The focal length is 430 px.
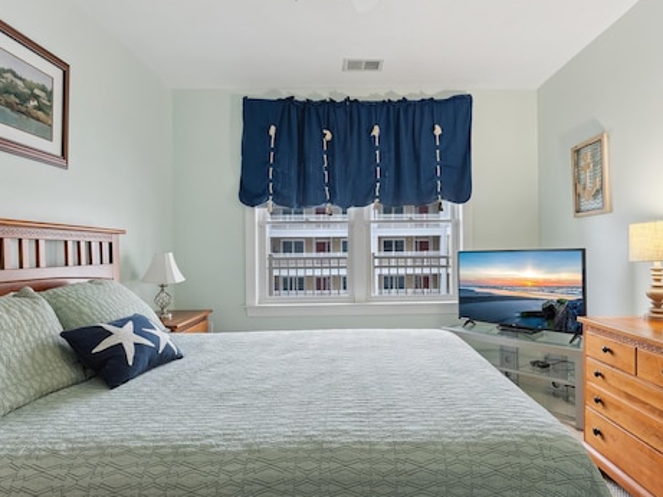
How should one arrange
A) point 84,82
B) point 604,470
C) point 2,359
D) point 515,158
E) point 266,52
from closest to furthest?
point 2,359, point 604,470, point 84,82, point 266,52, point 515,158

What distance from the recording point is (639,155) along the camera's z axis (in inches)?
96.4

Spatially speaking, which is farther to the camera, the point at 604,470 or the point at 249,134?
the point at 249,134

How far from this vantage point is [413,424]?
115 centimetres

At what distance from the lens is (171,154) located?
3.79 meters

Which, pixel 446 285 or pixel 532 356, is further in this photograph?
pixel 446 285

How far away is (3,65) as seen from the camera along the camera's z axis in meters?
2.05

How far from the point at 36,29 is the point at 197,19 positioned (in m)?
0.85

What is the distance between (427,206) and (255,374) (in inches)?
104

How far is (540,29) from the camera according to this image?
9.01ft

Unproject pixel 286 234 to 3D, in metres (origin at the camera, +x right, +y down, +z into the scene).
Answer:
(-0.39, -0.12, 3.92)

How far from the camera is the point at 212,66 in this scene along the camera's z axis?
134 inches

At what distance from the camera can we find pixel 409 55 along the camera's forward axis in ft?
10.3

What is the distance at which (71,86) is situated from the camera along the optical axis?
253 centimetres

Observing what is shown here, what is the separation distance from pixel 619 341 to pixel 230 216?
3.00 meters

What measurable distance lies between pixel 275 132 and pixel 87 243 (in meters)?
1.79

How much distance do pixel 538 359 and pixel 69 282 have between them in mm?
3156

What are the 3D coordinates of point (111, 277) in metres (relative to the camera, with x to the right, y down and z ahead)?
(-1.33, 0.18, 2.70)

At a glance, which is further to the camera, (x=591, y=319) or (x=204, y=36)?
(x=204, y=36)

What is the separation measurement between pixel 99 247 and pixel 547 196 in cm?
339

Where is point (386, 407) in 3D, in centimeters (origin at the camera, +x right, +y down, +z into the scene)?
(17, 48, 128)

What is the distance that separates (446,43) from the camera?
116 inches

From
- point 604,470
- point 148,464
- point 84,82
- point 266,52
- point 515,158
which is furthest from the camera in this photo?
point 515,158
